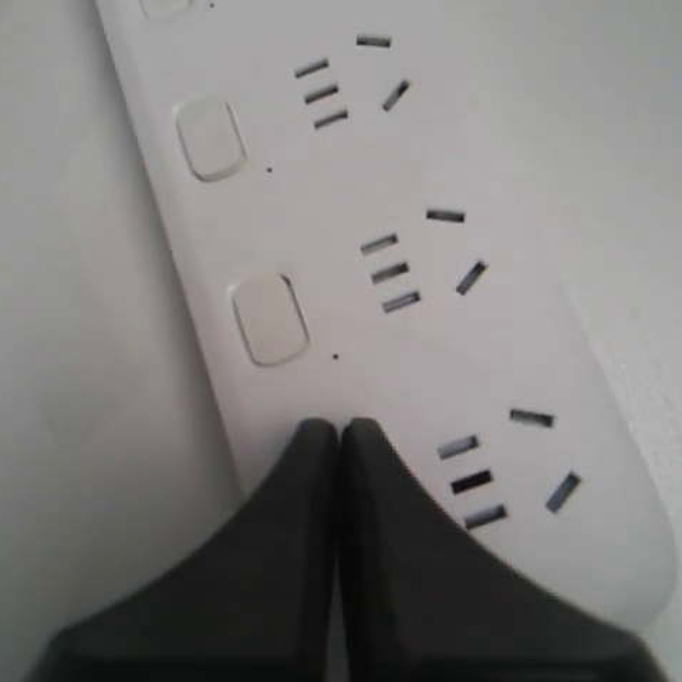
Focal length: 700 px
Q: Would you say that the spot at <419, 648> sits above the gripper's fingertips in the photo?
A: no
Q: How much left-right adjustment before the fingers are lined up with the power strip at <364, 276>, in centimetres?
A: 0.6 centimeters to the right
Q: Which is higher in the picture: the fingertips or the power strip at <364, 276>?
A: the power strip at <364, 276>
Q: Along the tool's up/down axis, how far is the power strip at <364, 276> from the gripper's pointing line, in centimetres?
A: 3.2 centimeters up
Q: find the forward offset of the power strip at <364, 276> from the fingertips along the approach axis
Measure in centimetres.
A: 3.2 centimeters
